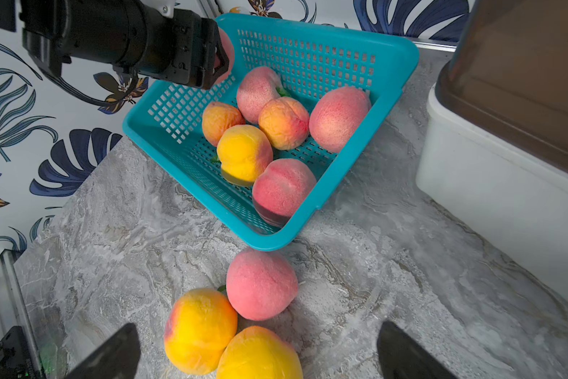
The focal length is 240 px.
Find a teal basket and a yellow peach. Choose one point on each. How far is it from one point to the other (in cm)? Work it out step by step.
Teal basket: pixel (320, 57), depth ≈ 33.9 cm
Yellow peach: pixel (203, 319), depth ≈ 24.7 cm
Offset in the image plane ≈ 33.1 cm
Depth offset = 33.9 − 24.7 = 9.2 cm
Total distance = √(offset in the image plane² + depth offset²) = √(33.1² + 9.2²) = 34.4 cm
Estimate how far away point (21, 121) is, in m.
0.48
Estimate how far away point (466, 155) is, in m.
0.19
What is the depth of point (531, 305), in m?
0.22
